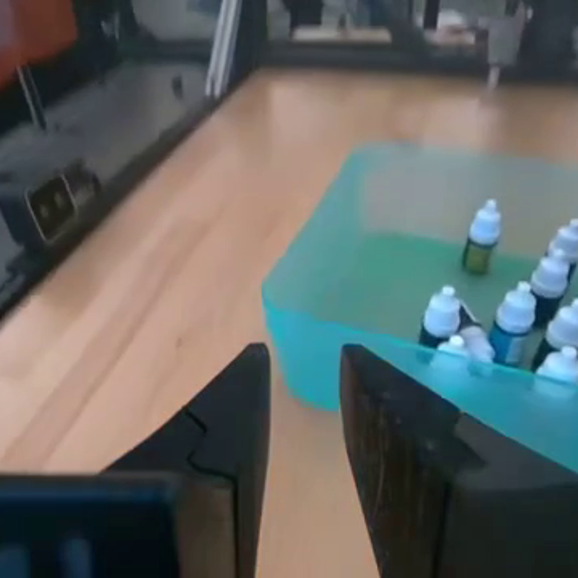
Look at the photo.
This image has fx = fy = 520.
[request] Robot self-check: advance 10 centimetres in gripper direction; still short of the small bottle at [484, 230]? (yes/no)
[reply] Yes.
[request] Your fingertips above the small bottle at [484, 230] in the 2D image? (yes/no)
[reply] No.
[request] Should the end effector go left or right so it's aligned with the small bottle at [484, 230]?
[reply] Right.
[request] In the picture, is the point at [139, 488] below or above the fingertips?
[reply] Below.
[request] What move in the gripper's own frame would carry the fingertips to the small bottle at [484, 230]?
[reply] 12.4 centimetres right, 2.1 centimetres down, 20.9 centimetres forward.
